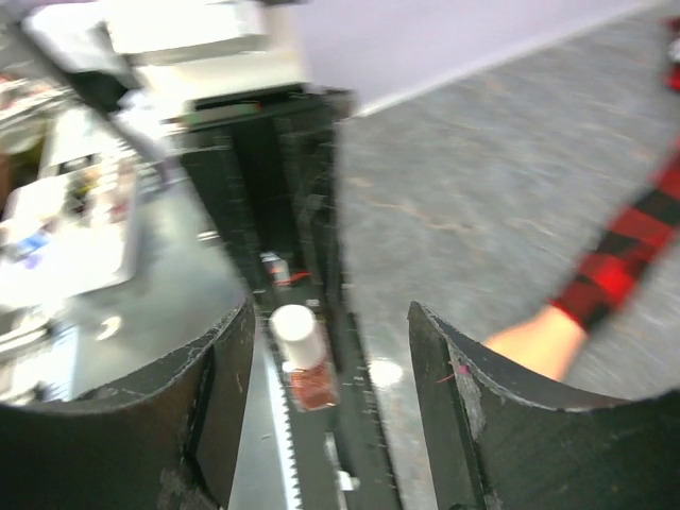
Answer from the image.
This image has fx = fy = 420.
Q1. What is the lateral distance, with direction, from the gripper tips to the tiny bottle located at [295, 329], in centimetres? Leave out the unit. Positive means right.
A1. -1.4

